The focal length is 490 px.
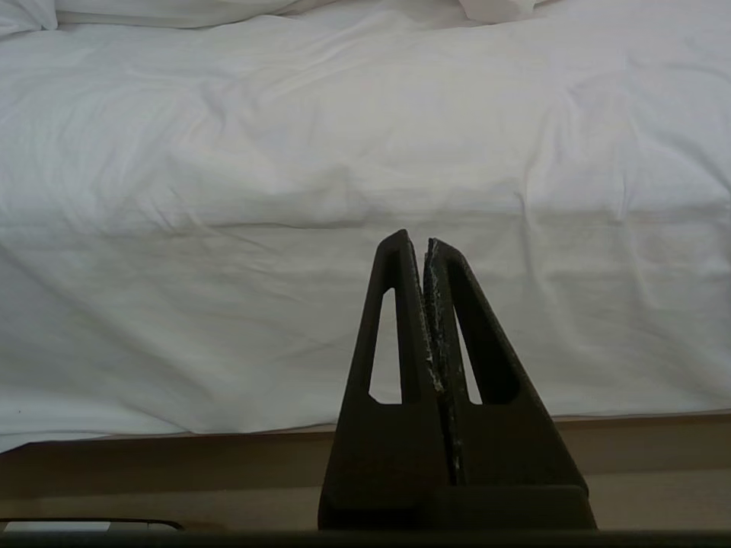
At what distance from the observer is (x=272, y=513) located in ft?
2.39

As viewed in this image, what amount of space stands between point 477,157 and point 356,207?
0.300 ft

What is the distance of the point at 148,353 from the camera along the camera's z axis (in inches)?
16.05

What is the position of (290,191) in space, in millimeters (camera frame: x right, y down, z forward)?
(-51, -57, 339)

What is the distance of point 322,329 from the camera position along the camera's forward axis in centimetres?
39.6

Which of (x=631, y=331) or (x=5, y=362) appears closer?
(x=631, y=331)

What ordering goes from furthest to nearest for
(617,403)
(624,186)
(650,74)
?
(617,403) → (650,74) → (624,186)

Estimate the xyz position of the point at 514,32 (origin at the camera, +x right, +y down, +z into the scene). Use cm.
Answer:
(15.2, -24.7, 49.4)

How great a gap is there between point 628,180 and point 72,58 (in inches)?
19.68

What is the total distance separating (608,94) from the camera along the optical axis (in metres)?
0.38

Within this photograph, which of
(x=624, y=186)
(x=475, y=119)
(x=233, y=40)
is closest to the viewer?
(x=624, y=186)

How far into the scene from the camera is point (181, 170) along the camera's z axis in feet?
1.14

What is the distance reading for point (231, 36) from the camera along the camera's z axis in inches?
20.33

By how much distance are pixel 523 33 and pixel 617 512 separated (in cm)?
65.6

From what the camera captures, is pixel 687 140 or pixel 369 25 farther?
pixel 369 25

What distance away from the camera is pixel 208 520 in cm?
72.6

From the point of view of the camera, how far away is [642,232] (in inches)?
13.46

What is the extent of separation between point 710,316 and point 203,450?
0.70 m

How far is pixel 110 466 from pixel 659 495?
0.84m

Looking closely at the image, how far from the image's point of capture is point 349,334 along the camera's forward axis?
15.93 inches

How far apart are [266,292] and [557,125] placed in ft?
0.82

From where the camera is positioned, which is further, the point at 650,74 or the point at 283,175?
the point at 650,74

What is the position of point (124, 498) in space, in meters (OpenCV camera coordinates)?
(-0.365, 0.340, 0.754)
